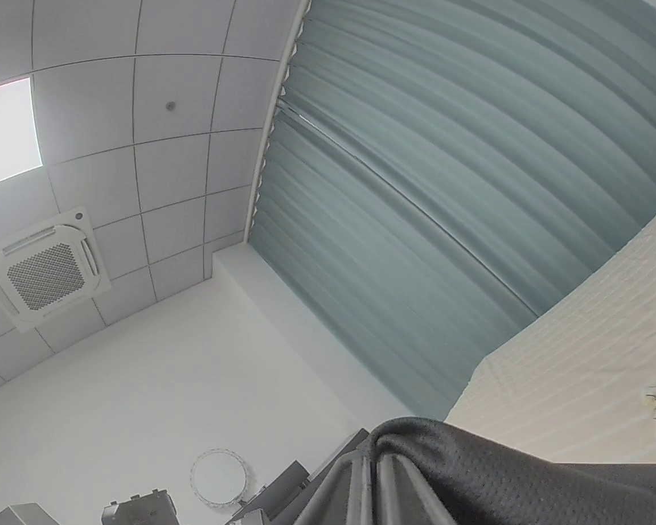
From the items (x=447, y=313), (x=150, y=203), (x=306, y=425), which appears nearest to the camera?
(x=447, y=313)

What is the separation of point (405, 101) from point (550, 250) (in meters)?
1.227

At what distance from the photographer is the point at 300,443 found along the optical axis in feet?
7.807

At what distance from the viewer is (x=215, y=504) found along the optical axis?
1.844m

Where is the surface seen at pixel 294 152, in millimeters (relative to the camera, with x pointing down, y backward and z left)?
(-939, -2483, 293)

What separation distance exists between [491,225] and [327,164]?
130.9cm

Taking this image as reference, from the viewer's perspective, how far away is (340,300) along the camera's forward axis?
270.5 cm

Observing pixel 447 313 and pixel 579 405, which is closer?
pixel 579 405

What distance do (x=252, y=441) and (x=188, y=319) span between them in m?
1.426

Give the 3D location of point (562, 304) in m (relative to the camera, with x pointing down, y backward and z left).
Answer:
(0.161, -1.053, -1.040)

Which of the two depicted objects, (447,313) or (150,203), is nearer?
(447,313)

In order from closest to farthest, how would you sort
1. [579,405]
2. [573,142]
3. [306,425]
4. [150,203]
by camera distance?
[579,405]
[573,142]
[150,203]
[306,425]

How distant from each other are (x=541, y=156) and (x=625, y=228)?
56.9 centimetres

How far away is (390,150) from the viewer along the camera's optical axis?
1.864 meters

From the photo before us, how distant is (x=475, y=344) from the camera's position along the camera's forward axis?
185.5 centimetres

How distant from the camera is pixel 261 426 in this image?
2413 millimetres

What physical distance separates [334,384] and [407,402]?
73.6cm

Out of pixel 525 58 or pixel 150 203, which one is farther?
pixel 150 203

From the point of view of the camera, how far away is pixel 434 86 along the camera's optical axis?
5.000ft

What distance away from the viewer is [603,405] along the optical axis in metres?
0.395

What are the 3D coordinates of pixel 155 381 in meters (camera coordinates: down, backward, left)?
(1.061, -2.440, 1.652)

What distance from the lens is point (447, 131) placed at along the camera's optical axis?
156.4 centimetres

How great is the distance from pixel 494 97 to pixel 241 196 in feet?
7.891
